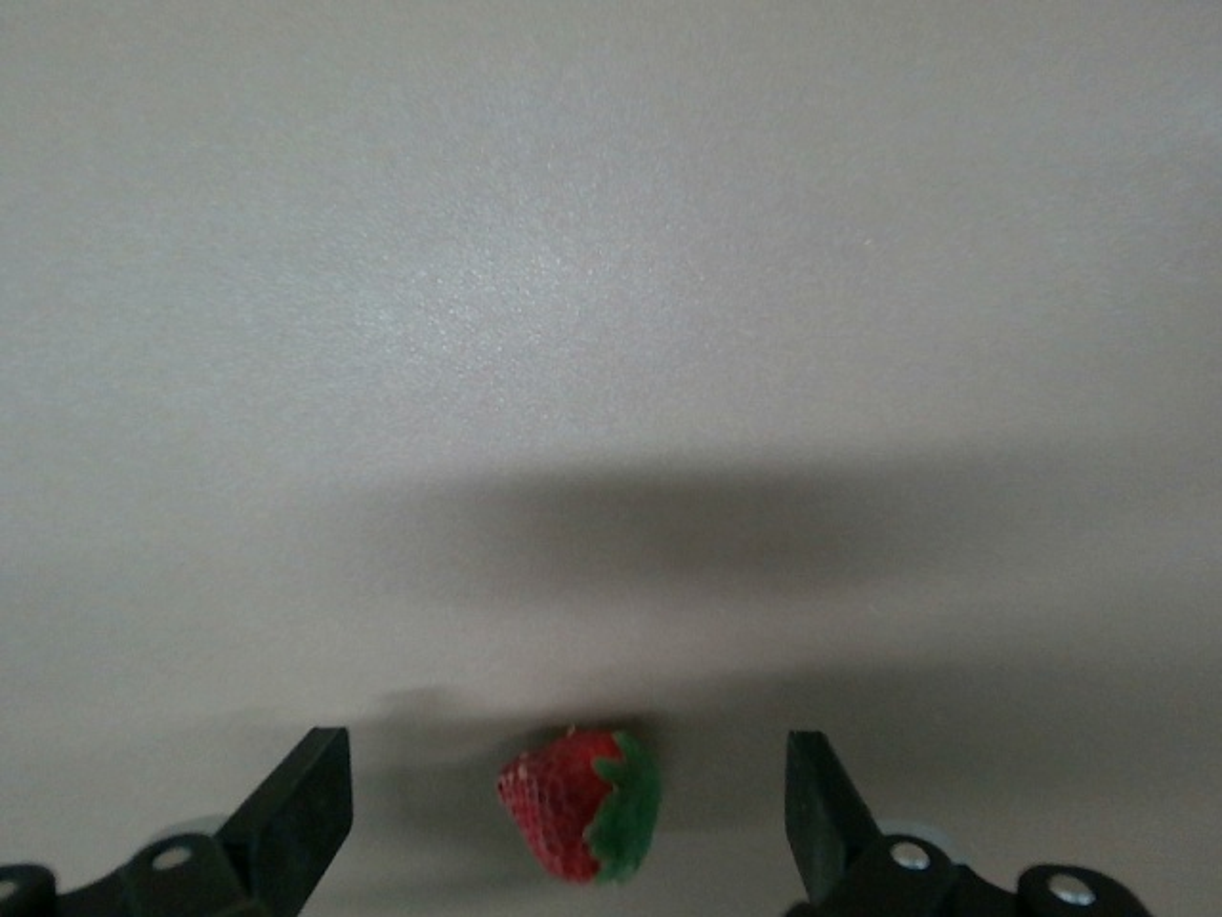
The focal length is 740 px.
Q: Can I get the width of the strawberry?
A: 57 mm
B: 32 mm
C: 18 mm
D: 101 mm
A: B
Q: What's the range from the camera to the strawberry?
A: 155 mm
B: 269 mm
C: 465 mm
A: A
